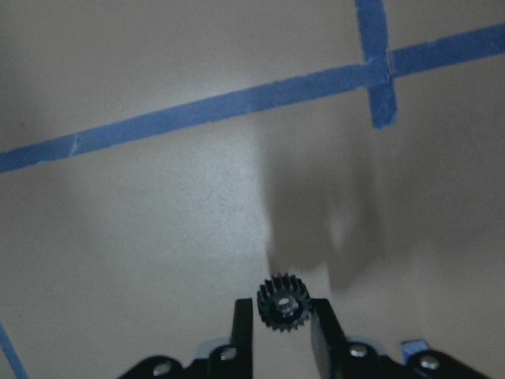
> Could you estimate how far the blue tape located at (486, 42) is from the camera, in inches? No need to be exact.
5
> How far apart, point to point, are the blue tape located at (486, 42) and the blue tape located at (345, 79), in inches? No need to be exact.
2
